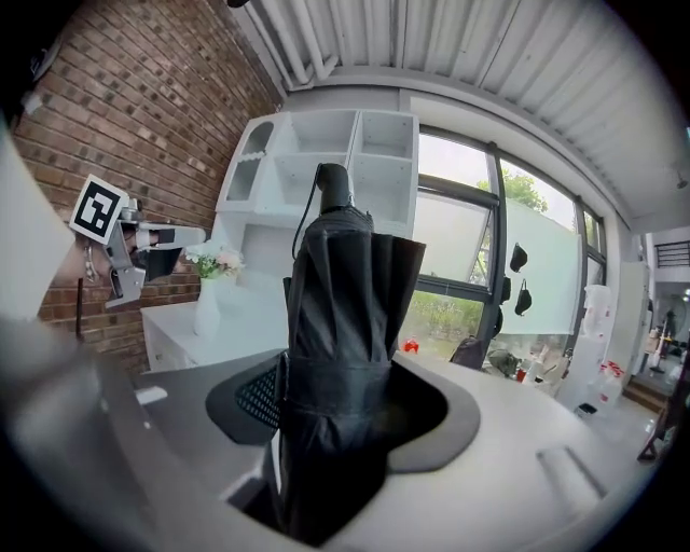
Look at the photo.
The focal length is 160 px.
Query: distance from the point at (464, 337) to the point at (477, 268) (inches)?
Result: 23.4
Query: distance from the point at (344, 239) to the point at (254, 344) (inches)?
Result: 22.6
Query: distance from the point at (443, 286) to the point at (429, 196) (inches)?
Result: 28.5
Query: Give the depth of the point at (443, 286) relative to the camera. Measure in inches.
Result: 43.1
